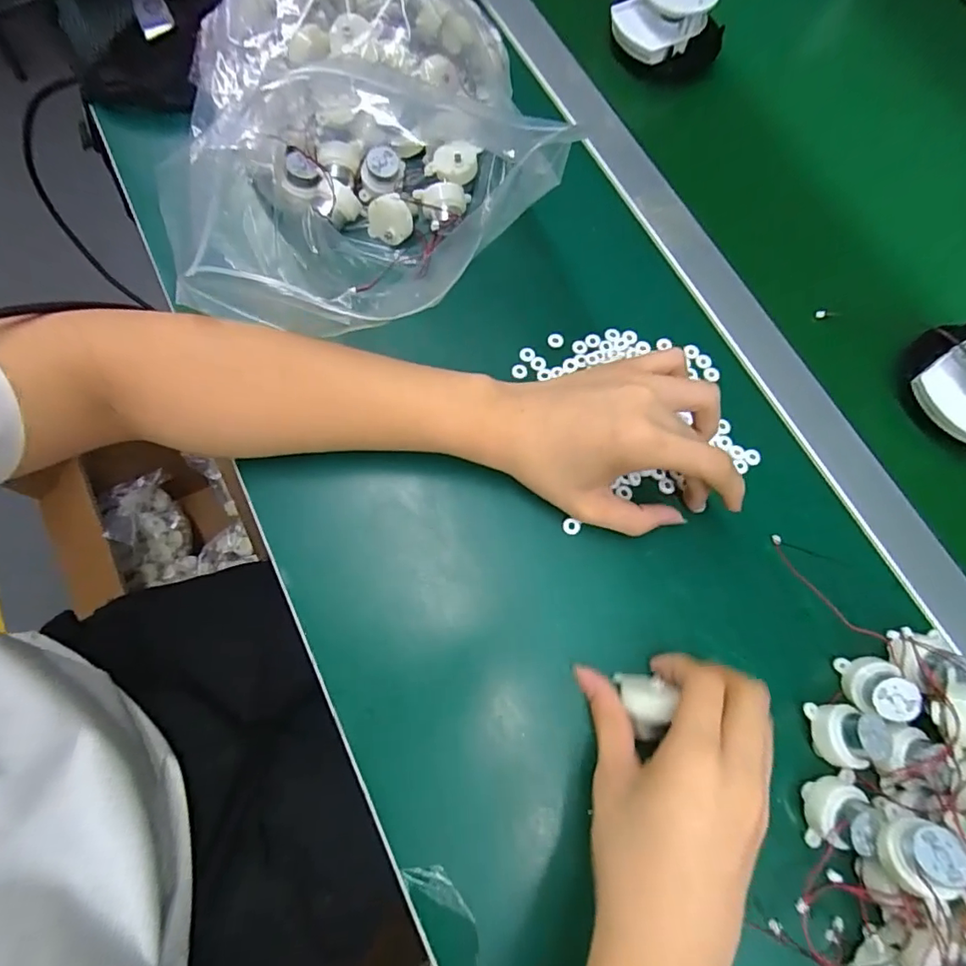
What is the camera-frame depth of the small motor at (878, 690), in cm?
29.7
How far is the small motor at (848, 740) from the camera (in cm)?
28.9
